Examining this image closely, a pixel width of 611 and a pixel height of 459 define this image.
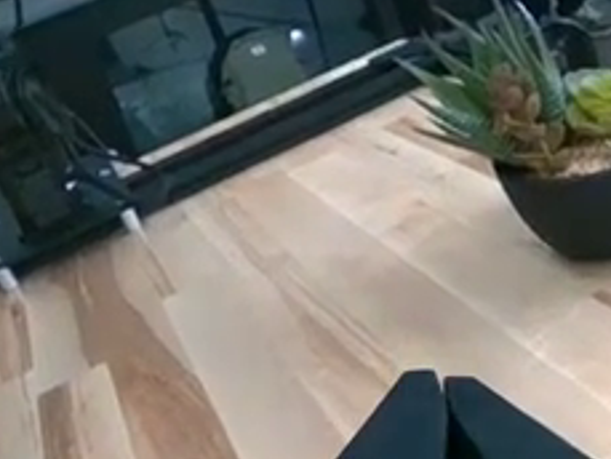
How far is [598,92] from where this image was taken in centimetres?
40.9

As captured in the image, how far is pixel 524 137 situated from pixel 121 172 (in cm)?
46.2

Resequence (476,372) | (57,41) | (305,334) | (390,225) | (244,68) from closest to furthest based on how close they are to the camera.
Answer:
(476,372) → (305,334) → (390,225) → (57,41) → (244,68)

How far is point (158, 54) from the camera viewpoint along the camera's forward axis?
134.42 inches

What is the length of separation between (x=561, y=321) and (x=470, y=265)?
84mm

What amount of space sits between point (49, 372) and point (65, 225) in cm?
20.4

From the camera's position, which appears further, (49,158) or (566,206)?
(49,158)

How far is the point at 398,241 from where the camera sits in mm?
525

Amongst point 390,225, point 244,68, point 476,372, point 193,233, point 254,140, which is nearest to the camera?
point 476,372

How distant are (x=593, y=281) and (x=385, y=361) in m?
0.108

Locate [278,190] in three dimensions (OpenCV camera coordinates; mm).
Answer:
(-19, -30, 684)

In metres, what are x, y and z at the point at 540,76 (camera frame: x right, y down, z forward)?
(0.113, -0.073, 0.407)

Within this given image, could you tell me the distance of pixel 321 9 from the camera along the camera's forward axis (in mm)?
3307

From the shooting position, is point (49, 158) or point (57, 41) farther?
point (57, 41)

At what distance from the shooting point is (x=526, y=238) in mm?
470

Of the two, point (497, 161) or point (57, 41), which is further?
point (57, 41)

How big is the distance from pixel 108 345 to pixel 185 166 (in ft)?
0.853

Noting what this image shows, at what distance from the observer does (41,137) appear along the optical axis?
27.65 inches

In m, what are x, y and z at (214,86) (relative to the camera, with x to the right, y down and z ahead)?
(-0.339, -0.545, 3.376)

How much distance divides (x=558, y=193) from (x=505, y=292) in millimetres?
61

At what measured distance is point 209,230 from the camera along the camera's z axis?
660mm

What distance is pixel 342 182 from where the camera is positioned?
2.118 feet

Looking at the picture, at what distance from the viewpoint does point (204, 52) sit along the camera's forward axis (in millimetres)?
3358
